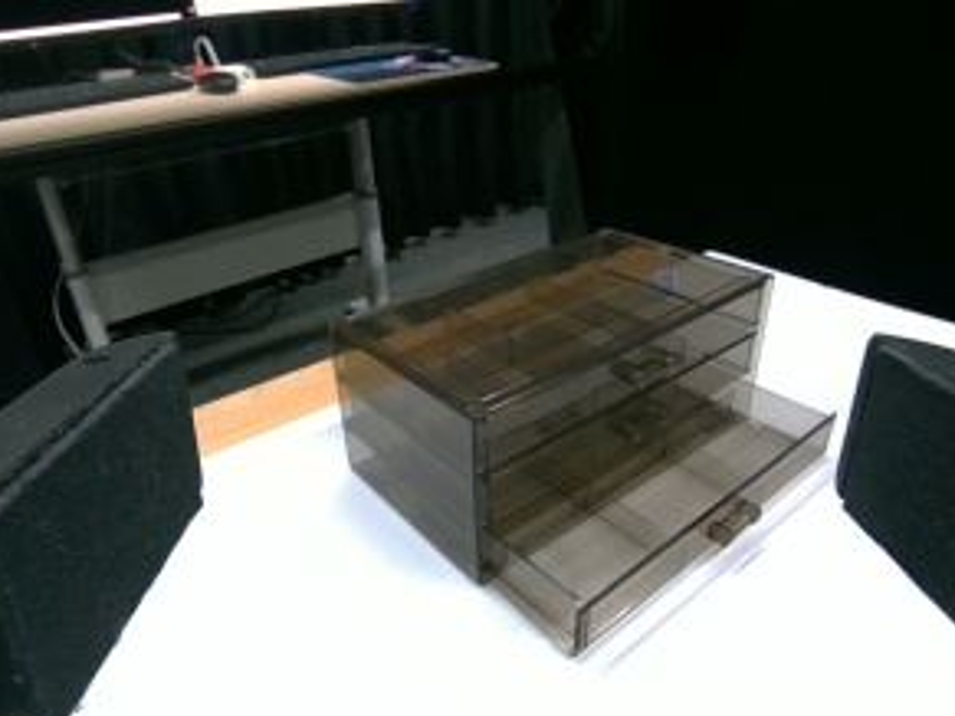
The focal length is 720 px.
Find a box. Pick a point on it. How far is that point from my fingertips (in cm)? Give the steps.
Where the fingertips would meet: at (533, 407), depth ≈ 11.2 cm
Box: at (562, 376), depth ≈ 34.3 cm
Ahead = object depth - fingertip depth = 34.3 - 11.2 = 23.1 cm
Right of the fingertips ≈ 3.5 cm
Down from the fingertips ≈ -1.1 cm
Total distance = √(ahead² + right² + down²) = √(23.1² + 3.5² + (-1.1)²) = 23.4 cm
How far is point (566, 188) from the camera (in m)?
1.504
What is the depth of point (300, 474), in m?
0.454
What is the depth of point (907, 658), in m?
0.317
